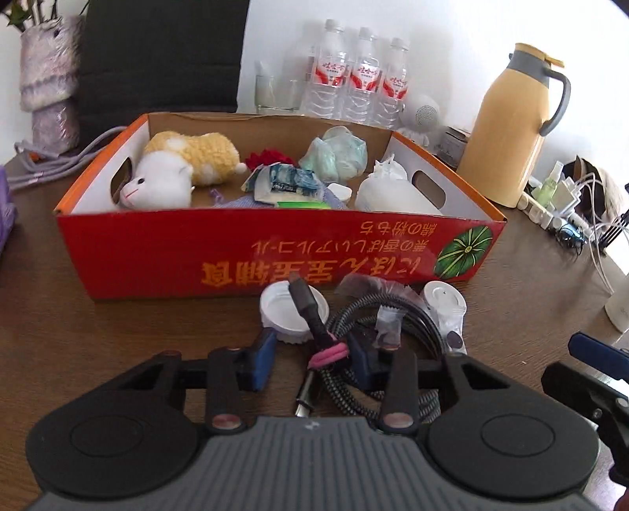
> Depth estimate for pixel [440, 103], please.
Estimated at 53.2 cm.
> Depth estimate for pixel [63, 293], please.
Estimated at 15.7 cm.
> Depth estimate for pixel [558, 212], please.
Estimated at 47.9 cm.
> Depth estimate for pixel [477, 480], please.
Estimated at 3.7 cm.
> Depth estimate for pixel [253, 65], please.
Estimated at 41.8 cm.
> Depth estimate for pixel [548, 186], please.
Estimated at 44.5 cm.
